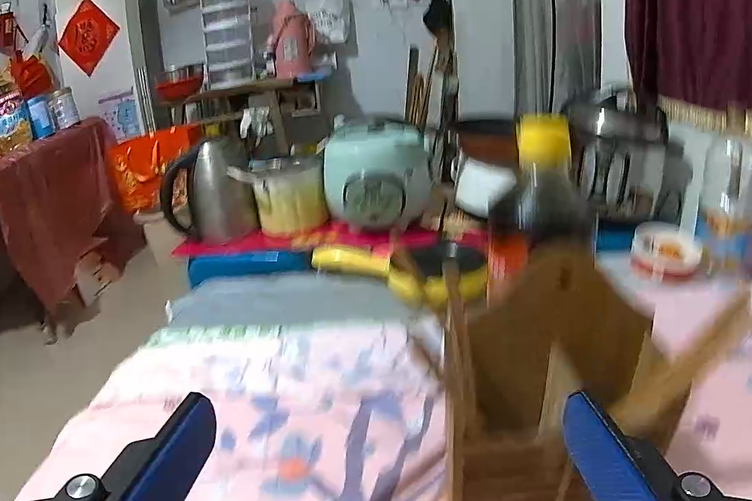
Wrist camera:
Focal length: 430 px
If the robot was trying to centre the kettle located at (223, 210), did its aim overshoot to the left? no
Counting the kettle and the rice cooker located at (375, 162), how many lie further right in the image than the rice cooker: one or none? none
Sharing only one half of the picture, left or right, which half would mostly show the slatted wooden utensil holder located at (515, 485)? right
